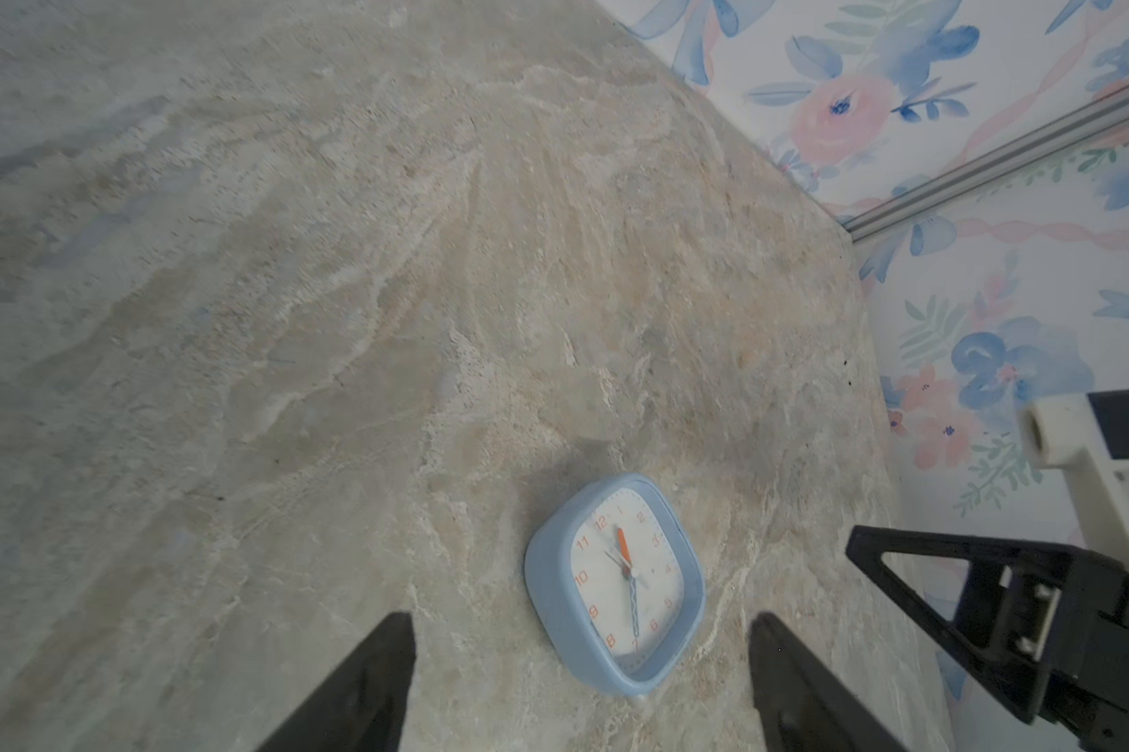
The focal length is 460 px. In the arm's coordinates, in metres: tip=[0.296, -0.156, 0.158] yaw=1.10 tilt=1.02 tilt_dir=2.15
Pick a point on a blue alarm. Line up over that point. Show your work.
Blue alarm: pixel (614, 574)
Going straight down, the gripper lands at: (371, 591)
Gap right in the picture ~ 0.114 m
Gap up in the picture ~ 0.004 m
Picture right, in the arm's axes = (cos(yaw), sin(yaw)) = (cos(1.10), sin(1.10)) = (0.454, 0.891)
Picture up, in the arm's axes = (-sin(yaw), cos(yaw)) = (-0.891, 0.454)
Move = gap right * picture right + gap up * picture up = 0.114 * (0.454, 0.891) + 0.004 * (-0.891, 0.454) = (0.048, 0.103) m
Target = tip + move = (0.296, -0.156) + (0.048, 0.103) = (0.344, -0.053) m
Length of the move = sqrt(0.048**2 + 0.103**2) = 0.114 m
Lined up before moving (within 0.02 m)? 0.114 >= 0.02, so no
